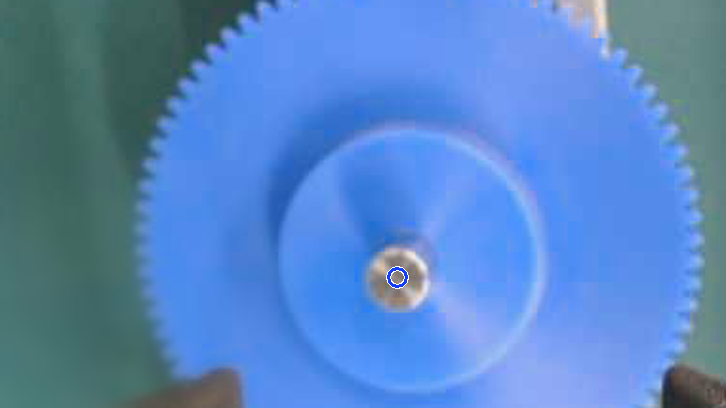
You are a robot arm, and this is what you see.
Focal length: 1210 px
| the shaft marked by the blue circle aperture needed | 1.2 cm |
